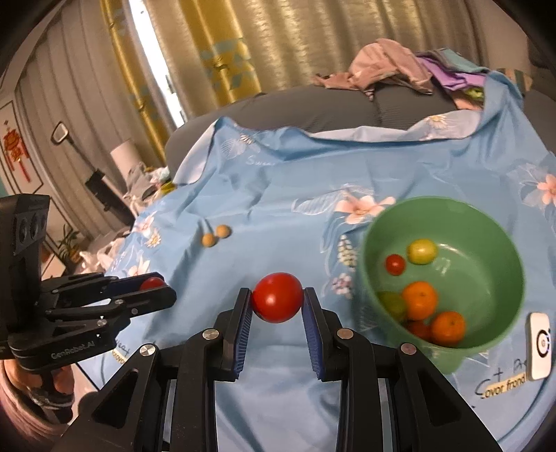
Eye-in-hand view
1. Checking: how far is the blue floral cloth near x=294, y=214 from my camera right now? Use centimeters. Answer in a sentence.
The distance between the lens and the blue floral cloth near x=294, y=214 is 38.1 cm.
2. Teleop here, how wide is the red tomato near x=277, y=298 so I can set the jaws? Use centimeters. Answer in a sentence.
The red tomato near x=277, y=298 is approximately 2.7 cm in width.
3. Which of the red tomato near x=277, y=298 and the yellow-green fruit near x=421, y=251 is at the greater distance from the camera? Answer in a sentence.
Of the red tomato near x=277, y=298 and the yellow-green fruit near x=421, y=251, the more distant from the viewpoint is the yellow-green fruit.
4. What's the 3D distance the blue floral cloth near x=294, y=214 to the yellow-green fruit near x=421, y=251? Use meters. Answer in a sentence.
The blue floral cloth near x=294, y=214 and the yellow-green fruit near x=421, y=251 sit about 0.224 m from each other.
